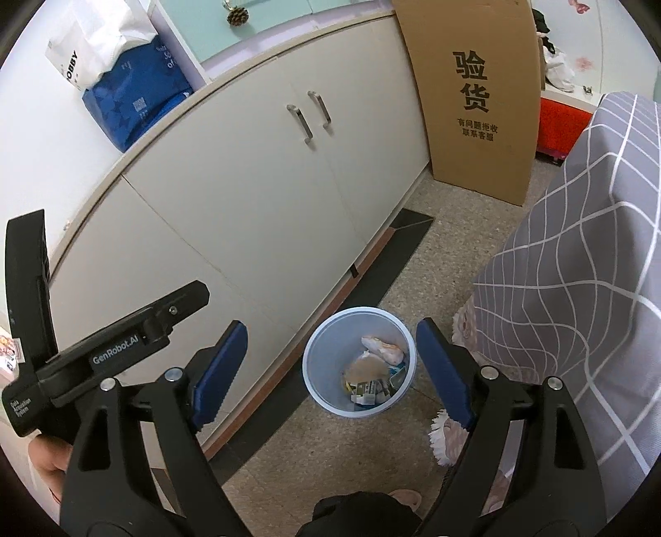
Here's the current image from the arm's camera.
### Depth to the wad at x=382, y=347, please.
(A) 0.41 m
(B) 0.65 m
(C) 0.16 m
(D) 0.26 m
B

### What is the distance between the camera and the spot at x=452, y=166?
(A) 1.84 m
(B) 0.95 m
B

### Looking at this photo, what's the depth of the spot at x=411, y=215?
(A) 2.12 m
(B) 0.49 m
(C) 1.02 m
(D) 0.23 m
C

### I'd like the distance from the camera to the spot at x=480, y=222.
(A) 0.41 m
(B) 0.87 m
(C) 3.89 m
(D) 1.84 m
B

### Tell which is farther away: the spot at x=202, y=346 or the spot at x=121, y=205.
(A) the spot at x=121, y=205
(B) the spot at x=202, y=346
B

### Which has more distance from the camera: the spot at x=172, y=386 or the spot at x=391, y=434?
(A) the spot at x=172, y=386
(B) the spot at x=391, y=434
B

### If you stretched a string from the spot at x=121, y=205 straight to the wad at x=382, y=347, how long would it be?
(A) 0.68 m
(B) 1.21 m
A

